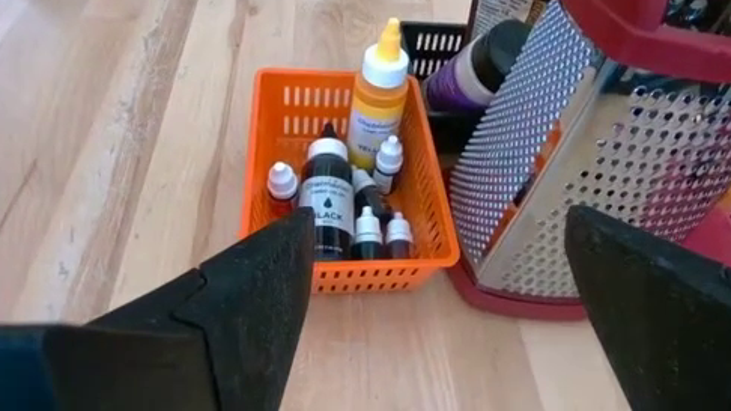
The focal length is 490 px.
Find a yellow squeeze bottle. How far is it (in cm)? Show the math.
Pixel: (376, 88)
Edge pixels: (353, 89), (405, 98)
Apparent span = sqrt((405 - 353)**2 + (98 - 89)**2) = 53 px
Physical span ~ 3.3 cm
Depth = focal length * physical span / apparent span = 490 * 3.3 / 53 = 30.5 cm
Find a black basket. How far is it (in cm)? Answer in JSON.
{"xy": [433, 41], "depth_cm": 41.2}
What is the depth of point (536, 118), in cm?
23.4
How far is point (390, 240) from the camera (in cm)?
30.2
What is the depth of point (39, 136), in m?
0.333
